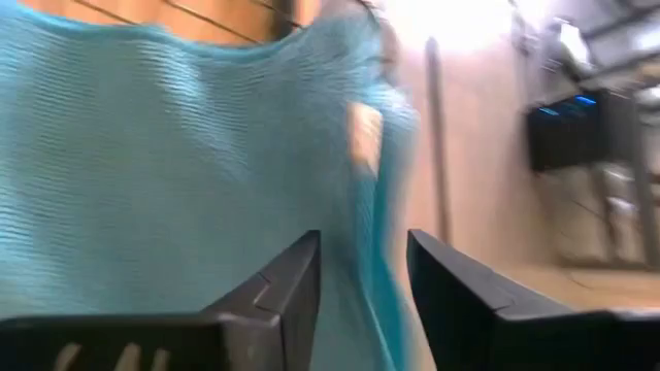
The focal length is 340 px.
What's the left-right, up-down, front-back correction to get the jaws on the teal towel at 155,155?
left 0.086 metres; up 0.019 metres; forward 0.040 metres
